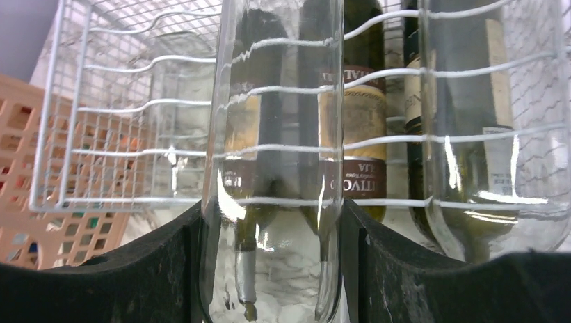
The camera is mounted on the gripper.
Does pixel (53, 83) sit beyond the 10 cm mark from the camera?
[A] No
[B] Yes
B
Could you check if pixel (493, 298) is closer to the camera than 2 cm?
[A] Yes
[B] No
B
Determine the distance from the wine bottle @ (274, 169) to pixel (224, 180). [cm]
2.0 cm
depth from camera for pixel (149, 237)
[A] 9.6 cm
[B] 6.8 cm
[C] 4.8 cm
A
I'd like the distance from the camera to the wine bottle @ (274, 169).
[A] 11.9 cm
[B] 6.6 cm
A
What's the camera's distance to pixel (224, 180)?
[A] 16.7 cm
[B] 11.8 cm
B
